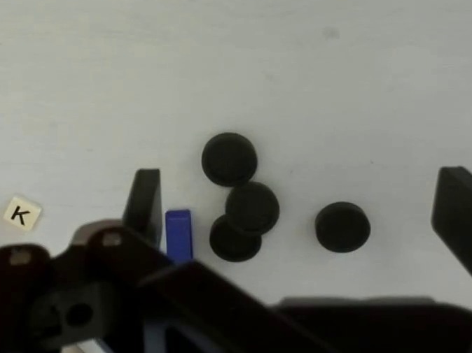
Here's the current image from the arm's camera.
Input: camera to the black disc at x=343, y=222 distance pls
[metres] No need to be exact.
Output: 0.29 metres
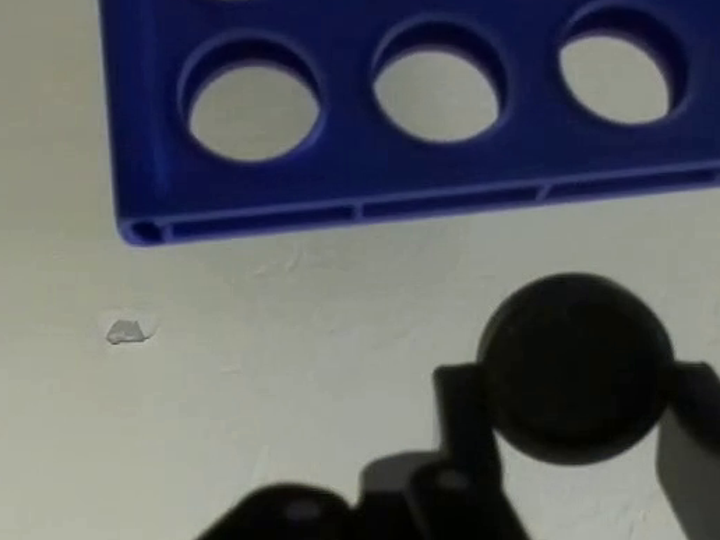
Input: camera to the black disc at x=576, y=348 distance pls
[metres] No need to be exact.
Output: 0.16 metres
